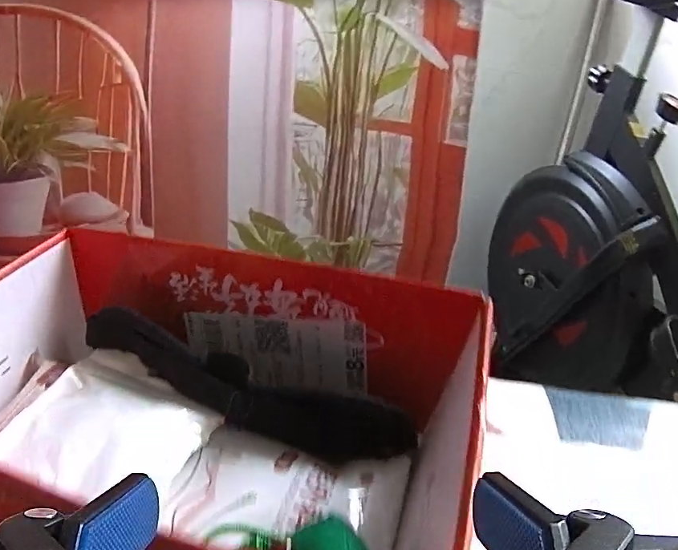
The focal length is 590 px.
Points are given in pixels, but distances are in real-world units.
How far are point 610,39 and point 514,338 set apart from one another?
30.31 inches

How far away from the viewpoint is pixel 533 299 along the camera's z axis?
1199 millimetres

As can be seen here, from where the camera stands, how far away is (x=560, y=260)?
3.678 feet

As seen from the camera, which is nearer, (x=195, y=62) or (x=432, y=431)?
(x=432, y=431)

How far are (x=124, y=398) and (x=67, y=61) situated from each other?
584mm

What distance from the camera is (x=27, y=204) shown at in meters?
0.78

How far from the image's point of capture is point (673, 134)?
1.15 meters

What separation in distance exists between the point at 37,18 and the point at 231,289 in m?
0.56

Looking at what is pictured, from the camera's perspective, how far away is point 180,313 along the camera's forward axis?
1.372 ft

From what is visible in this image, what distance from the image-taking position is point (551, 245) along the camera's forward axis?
1146mm

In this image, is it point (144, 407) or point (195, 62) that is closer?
point (144, 407)

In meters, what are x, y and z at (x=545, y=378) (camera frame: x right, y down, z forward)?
(0.425, 0.204, 1.173)

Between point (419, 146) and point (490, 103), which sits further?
point (490, 103)

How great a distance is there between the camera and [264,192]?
90.0 centimetres

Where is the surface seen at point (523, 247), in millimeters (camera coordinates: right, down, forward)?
(387, -63, 1228)

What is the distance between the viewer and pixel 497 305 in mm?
1327

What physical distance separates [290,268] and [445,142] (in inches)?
25.07

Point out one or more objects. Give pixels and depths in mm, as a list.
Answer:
- white soft packs [120,438]: 310 mm
